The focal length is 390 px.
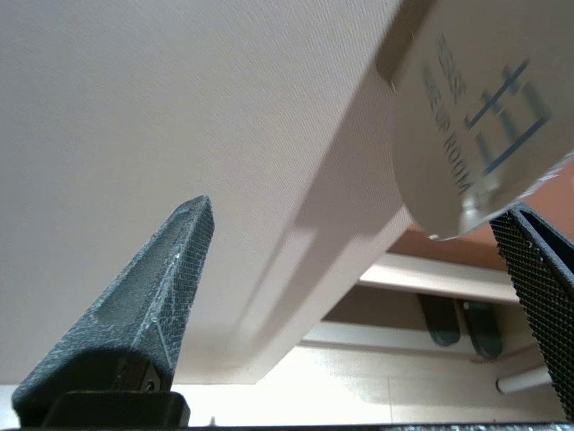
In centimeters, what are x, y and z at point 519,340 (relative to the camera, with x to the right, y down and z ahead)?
(59.4, 31.8, 93.6)

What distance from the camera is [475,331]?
39.06 inches

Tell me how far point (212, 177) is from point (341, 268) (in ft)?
0.605

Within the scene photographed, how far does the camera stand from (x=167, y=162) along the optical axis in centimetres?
26.9

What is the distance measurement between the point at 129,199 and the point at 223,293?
0.608ft

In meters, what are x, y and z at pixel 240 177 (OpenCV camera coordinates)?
(-0.032, -0.027, 0.283)

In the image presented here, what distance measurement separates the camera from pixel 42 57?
0.204 m

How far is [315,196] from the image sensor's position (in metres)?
0.304

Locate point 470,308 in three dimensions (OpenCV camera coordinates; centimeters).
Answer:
(49.9, 25.3, 101.4)

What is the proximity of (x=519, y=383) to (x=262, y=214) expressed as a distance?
98.9 cm

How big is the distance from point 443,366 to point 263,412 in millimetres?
518

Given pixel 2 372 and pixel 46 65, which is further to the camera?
pixel 2 372

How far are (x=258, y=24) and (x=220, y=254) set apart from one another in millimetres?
227

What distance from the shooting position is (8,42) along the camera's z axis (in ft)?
0.648

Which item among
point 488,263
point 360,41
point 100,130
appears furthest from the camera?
point 488,263

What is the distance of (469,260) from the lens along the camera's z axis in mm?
654

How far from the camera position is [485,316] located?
1014mm

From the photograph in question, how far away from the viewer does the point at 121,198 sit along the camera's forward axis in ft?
0.981

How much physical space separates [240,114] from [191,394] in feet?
2.487

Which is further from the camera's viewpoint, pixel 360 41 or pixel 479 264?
pixel 479 264

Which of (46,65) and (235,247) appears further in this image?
(235,247)

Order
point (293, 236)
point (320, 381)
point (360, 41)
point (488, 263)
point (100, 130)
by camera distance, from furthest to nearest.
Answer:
point (320, 381), point (488, 263), point (293, 236), point (100, 130), point (360, 41)

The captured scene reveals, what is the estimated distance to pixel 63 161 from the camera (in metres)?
0.265
